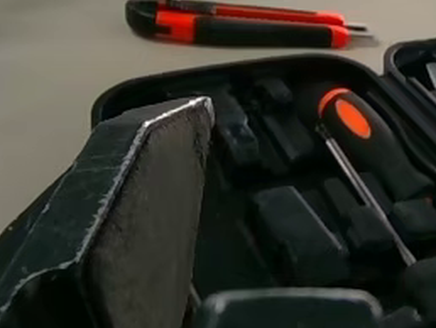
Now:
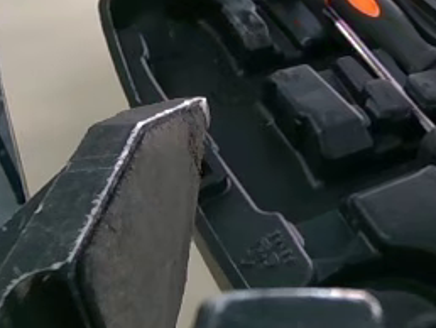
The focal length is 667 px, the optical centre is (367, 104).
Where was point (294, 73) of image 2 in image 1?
[277, 195]
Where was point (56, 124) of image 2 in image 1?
hidden
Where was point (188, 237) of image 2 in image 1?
on the gripper
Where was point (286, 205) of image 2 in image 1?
out of view
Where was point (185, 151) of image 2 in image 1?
on the gripper
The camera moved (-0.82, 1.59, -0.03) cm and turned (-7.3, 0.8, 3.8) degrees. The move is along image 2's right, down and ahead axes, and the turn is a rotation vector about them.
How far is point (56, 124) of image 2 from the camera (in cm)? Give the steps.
Same point in image 1: hidden, so can't triangulate
Depth ≈ 26.4 cm
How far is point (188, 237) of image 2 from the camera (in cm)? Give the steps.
Same point in image 1: it moves with the camera, so can't triangulate
Depth ≈ 9.3 cm
